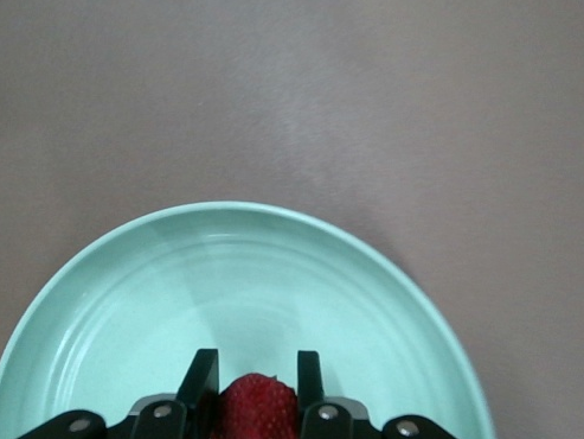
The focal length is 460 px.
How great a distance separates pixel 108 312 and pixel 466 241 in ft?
0.511

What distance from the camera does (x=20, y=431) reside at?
192mm

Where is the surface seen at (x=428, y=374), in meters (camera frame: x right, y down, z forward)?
(0.053, 0.060, 0.178)

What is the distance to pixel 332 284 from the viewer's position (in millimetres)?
188

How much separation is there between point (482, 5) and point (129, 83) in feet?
0.540

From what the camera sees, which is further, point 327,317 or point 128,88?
point 128,88

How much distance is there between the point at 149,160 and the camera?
0.701 feet

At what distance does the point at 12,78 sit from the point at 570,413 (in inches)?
11.59

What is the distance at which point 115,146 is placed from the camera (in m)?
0.217

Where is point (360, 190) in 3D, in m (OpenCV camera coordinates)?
(0.030, -0.013, 0.199)

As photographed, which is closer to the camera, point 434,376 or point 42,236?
point 434,376

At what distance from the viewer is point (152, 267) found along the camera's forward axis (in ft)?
0.641

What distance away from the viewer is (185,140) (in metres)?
0.212

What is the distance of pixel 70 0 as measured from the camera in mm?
228

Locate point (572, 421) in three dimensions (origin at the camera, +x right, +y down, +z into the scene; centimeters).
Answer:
(11.0, 7.9, 17.9)

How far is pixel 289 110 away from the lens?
0.679 feet

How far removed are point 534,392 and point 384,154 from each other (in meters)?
0.113

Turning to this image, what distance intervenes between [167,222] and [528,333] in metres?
0.152

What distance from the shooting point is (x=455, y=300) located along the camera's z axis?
0.189 meters

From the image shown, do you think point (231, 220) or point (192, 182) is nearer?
point (231, 220)
